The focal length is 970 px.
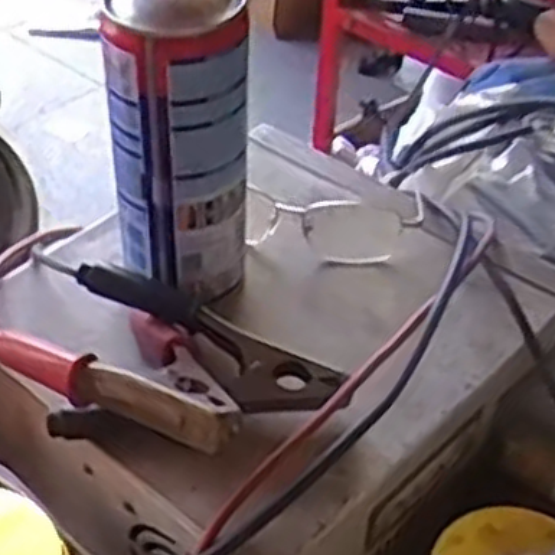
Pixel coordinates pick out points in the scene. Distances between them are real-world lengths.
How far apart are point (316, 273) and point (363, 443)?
123mm

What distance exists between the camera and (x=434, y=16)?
3.538 feet

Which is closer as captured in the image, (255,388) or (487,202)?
(255,388)

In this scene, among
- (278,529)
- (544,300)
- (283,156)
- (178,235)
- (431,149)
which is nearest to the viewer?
(278,529)

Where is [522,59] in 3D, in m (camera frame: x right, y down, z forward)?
(0.209, -0.185, 0.874)

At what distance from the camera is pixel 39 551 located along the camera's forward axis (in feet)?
1.109

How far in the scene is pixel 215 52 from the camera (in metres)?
0.414

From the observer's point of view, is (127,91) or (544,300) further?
(544,300)

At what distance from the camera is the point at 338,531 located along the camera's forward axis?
0.419 m

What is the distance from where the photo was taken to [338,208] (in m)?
0.531

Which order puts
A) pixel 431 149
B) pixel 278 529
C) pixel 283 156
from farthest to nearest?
pixel 431 149 → pixel 283 156 → pixel 278 529

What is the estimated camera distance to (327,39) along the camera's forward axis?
1.124 metres

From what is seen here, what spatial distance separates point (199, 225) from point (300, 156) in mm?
155

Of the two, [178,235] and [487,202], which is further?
[487,202]

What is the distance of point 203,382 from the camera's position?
394mm

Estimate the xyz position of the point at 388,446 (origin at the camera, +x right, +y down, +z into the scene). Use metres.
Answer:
(0.050, 0.076, 0.440)

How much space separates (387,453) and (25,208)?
69.76 inches

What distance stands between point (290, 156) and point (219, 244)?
14.2cm

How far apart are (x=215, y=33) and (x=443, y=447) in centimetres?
21.9

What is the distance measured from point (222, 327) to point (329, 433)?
6.9 cm

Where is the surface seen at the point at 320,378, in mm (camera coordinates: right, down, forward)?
(19, 45, 437)

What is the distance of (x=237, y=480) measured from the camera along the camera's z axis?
0.418 meters

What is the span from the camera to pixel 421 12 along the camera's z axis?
110.0 cm
